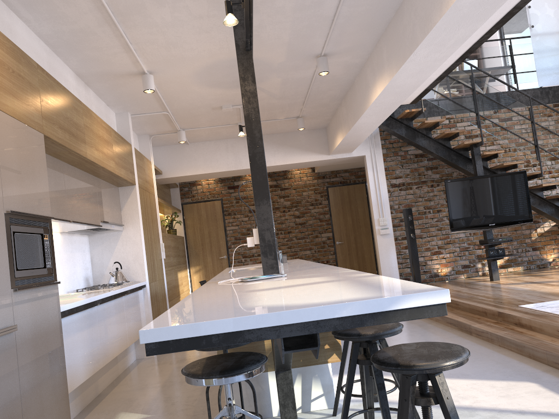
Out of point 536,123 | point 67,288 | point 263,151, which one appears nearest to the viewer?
point 263,151

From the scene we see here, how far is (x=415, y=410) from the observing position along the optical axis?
7.80ft

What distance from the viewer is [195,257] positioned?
9.26 metres

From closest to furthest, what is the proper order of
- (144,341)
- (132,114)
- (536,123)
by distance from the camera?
(144,341)
(132,114)
(536,123)

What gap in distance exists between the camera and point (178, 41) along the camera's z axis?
401cm

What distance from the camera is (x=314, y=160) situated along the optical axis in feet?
25.4

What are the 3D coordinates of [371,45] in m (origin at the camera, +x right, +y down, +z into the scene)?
(0.88, -1.64, 4.62)

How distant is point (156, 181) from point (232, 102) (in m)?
2.54

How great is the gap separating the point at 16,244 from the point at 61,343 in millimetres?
777

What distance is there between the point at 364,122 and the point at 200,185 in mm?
4414

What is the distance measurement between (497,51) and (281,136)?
3956mm

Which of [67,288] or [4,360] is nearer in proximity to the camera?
[4,360]

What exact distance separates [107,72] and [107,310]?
217 cm

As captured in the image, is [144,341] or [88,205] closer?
[144,341]

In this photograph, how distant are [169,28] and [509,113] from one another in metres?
5.24

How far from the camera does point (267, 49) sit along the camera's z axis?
14.5 ft

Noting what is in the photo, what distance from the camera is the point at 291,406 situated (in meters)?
2.90

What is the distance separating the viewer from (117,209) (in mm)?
5478

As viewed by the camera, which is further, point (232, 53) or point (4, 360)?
point (232, 53)

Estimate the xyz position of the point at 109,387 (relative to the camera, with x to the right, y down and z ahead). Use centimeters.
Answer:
(-154, 155, 439)

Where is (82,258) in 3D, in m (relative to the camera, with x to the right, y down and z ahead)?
(-2.16, 0.45, 5.31)

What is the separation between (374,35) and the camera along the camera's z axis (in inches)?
173

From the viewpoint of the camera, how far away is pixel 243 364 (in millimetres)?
1895
